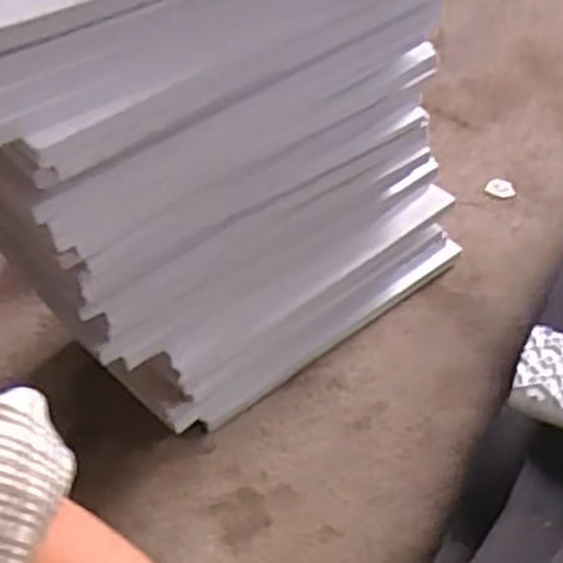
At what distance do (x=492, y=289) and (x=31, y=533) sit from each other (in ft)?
1.95

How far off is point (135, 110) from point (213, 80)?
1.93 inches

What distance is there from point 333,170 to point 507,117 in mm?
410

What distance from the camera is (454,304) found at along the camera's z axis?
762 millimetres

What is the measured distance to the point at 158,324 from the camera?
55.3 centimetres

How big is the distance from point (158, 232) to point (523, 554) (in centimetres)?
29.2

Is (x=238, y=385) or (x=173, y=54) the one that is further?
(x=238, y=385)

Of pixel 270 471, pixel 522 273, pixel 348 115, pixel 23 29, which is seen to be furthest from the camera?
pixel 522 273

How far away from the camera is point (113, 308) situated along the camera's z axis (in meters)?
0.51

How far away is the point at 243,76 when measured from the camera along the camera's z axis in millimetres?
440

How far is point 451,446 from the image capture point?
2.156 ft

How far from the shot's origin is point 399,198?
2.250ft

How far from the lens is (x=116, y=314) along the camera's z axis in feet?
1.68

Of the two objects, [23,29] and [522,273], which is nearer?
[23,29]

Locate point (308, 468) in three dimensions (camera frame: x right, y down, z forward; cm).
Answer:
(2.0, 14.6, 64.2)

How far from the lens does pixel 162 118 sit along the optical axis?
1.355 ft

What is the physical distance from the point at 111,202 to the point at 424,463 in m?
0.35

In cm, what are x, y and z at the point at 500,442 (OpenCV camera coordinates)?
(15.2, 11.4, 59.3)

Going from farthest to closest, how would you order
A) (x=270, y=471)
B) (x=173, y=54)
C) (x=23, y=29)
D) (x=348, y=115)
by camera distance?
(x=270, y=471) > (x=348, y=115) > (x=173, y=54) > (x=23, y=29)

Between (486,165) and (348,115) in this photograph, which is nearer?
(348,115)

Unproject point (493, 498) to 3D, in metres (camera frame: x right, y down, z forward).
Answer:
(0.139, 0.144, 0.558)

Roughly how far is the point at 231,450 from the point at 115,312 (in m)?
0.19

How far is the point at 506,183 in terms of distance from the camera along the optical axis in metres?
0.85
